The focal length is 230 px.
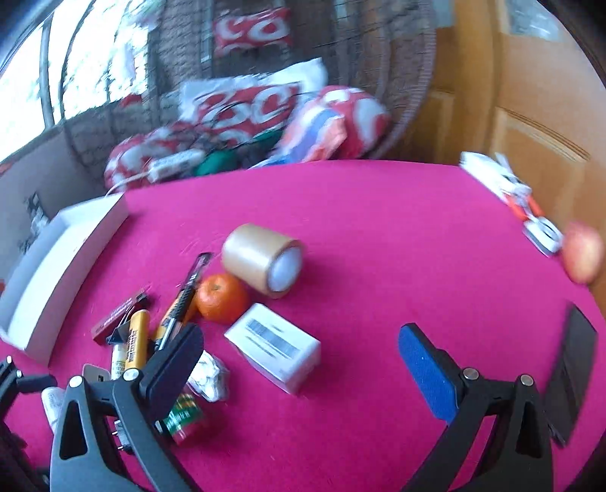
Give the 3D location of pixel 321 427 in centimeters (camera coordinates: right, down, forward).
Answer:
(1.3, 11.2, 12.1)

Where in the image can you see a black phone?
(571, 374)

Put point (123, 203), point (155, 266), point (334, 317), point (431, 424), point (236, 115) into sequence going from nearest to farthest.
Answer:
1. point (431, 424)
2. point (334, 317)
3. point (155, 266)
4. point (123, 203)
5. point (236, 115)

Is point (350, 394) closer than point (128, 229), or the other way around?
point (350, 394)

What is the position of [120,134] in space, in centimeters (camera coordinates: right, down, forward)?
(-59.6, -39.8, 51.5)

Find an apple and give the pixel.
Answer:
(583, 257)

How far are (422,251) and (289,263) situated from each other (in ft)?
0.483

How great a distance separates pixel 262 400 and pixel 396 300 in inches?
5.35

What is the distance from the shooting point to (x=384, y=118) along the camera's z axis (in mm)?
389

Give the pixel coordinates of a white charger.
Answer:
(495, 173)

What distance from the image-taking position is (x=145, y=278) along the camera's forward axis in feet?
0.769

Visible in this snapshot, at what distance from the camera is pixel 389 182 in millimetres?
338

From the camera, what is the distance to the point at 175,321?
0.163 metres

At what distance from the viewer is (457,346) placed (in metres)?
0.146

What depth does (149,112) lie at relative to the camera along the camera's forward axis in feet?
1.991

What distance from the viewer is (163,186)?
0.434m

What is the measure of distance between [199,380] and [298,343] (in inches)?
3.08

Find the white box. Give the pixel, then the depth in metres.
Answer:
(275, 346), 0.133 metres

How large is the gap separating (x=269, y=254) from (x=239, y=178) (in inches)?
11.11

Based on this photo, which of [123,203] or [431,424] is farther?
[123,203]

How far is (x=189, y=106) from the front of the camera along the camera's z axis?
0.682 m
